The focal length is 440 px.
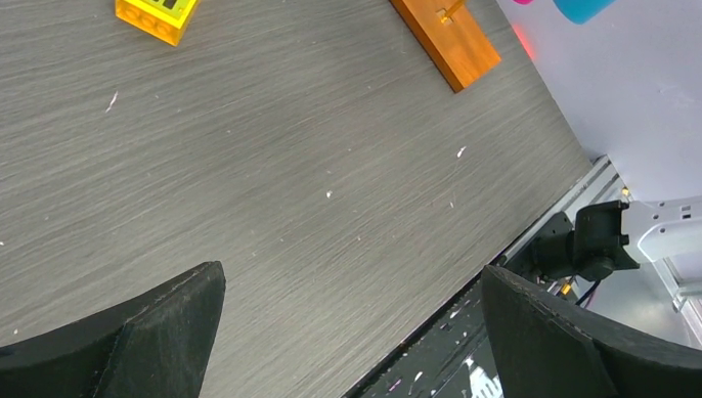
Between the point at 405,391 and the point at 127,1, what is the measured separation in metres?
0.501

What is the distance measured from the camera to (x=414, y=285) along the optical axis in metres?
0.539

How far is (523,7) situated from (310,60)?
0.468m

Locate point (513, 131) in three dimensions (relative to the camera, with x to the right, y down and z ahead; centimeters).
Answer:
(26.4, -10.9, 71.7)

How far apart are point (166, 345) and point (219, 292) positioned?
0.041 meters

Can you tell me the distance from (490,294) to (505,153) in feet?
1.966

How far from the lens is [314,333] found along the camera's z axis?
1.514ft

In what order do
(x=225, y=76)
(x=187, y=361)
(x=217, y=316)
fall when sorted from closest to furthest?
(x=187, y=361)
(x=217, y=316)
(x=225, y=76)

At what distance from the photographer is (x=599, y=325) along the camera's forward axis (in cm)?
8.8

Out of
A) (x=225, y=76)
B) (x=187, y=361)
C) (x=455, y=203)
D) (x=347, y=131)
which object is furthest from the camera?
(x=455, y=203)

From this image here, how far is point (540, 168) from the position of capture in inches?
28.52

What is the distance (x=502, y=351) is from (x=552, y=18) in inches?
32.17

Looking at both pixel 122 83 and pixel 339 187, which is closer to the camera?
pixel 122 83

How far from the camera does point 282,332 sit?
1.463 ft

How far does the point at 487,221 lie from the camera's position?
62.9 centimetres

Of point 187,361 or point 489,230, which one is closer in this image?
point 187,361

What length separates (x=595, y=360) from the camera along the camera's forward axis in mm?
76

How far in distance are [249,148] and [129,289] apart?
0.187 m

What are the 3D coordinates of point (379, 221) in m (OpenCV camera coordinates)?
(0.035, 0.028, 0.542)

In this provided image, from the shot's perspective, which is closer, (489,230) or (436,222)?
(436,222)

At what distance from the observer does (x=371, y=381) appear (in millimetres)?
479

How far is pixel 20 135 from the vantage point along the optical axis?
1.286 ft

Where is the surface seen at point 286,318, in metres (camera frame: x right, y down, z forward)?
(-0.066, 0.123, 0.452)
